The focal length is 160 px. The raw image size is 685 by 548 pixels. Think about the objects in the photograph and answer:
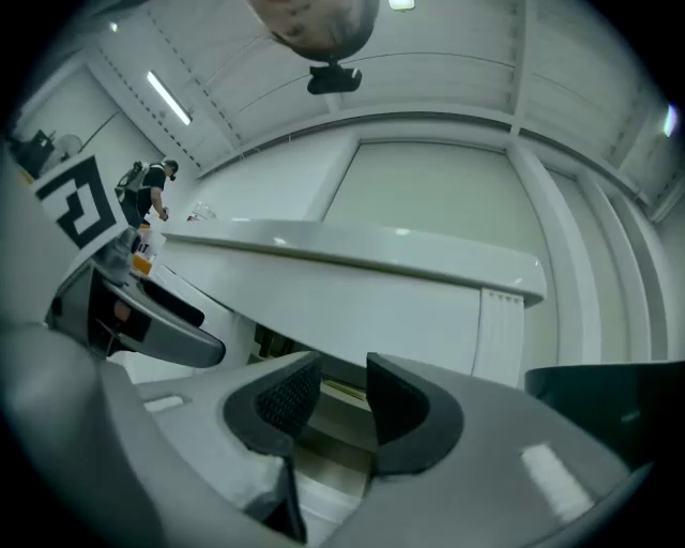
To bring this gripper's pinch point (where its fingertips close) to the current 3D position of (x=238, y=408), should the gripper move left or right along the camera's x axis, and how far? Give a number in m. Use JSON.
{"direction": "left", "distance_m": 0.033}

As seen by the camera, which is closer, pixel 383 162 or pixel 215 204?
pixel 383 162

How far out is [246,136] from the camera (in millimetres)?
1673

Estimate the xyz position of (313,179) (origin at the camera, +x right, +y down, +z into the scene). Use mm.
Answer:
(-220, -703, 1088)

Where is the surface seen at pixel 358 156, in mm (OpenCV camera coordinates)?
(142, -1115, 1338)

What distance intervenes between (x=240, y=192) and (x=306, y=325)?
1790 mm

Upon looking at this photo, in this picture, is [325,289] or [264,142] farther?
[264,142]

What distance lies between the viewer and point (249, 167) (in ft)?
5.238

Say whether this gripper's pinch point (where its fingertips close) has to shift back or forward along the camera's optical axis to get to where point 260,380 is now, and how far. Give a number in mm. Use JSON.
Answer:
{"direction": "back", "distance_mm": 42}

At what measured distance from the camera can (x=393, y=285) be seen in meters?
0.151

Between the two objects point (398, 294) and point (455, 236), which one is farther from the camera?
point (455, 236)

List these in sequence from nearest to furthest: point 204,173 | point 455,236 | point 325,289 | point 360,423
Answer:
1. point 325,289
2. point 360,423
3. point 455,236
4. point 204,173

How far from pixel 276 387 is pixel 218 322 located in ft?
0.632

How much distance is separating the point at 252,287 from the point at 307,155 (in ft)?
5.198

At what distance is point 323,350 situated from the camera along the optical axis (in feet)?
0.480

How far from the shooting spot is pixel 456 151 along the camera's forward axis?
1.111m

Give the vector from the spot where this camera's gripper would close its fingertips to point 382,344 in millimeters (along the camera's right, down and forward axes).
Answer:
(43, 10, 32)

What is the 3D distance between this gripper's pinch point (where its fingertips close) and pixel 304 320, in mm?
61

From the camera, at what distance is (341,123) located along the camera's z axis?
4.701ft

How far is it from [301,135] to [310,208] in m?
1.413

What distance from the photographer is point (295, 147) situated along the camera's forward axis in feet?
4.815

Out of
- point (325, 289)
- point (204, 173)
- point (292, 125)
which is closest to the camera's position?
point (325, 289)

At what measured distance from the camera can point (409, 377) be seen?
69 mm

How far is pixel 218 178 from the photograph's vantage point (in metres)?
1.859

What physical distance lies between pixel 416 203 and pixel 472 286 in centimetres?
102.0

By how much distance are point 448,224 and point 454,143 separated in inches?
44.07

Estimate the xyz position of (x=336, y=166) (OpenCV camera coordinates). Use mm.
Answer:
(-54, -930, 1246)
